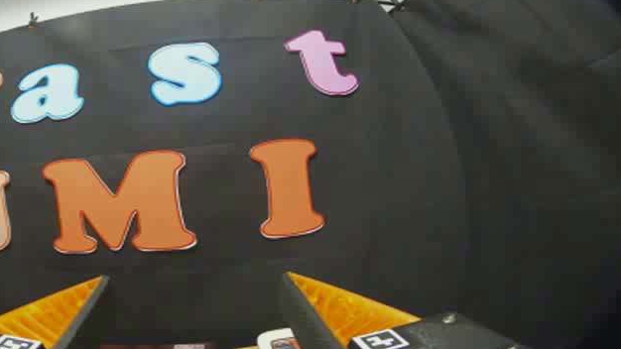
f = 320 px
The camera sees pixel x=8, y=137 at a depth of 62.8 centimetres.
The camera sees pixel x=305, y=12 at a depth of 103.0 centimetres.
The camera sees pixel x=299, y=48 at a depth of 97.6 centimetres.
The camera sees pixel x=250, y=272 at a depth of 79.2 centimetres.
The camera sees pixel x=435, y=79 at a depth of 117.1 centimetres.
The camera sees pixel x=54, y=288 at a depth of 61.7 centimetres.
